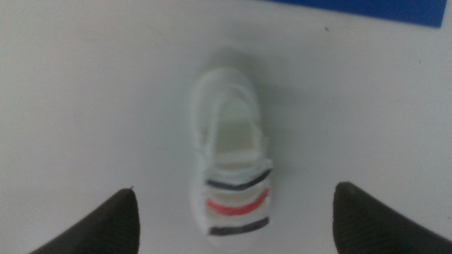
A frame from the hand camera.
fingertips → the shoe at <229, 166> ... 8.8 centimeters
